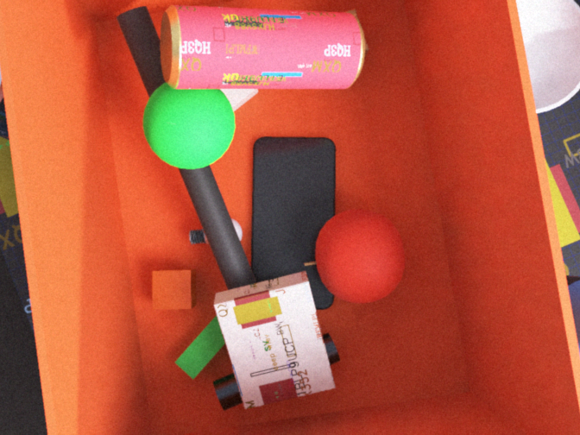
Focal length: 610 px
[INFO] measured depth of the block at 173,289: 52.8 cm
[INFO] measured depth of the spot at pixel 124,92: 56.9 cm
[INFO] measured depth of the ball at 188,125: 41.4 cm
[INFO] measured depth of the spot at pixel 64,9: 47.9 cm
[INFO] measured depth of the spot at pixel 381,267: 48.8 cm
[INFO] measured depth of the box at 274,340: 48.6 cm
